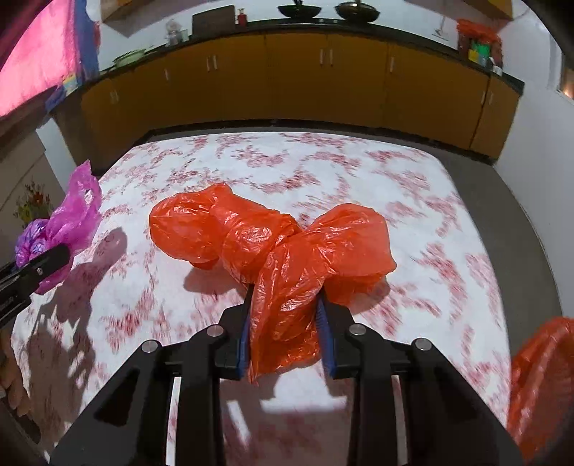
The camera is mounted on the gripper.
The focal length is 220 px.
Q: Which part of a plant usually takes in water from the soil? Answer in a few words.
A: The roots
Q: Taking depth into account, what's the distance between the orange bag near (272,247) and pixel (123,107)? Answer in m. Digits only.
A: 1.936
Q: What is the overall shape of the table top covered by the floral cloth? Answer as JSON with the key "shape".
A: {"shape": "rectangle"}
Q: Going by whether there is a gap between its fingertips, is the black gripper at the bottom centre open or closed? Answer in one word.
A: Open
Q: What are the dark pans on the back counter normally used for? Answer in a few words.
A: Cooking food
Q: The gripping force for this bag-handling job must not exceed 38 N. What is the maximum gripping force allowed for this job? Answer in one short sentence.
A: The maximum gripping force allowed is 38 N.
